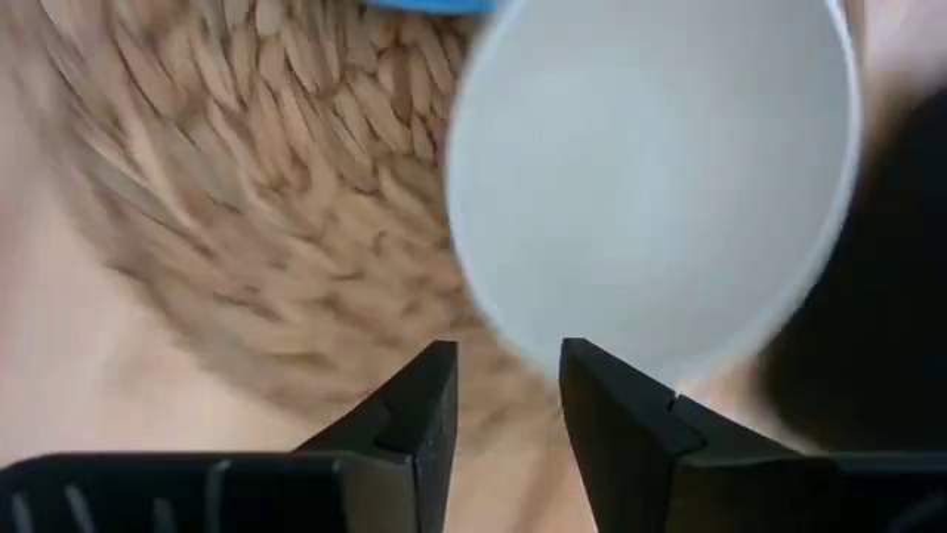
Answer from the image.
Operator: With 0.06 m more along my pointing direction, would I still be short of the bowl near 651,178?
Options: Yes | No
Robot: Yes
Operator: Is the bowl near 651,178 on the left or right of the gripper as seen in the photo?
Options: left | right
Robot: right
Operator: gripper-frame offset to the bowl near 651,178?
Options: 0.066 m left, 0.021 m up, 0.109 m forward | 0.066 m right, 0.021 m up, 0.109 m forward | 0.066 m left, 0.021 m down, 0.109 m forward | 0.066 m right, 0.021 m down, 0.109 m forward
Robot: 0.066 m right, 0.021 m up, 0.109 m forward
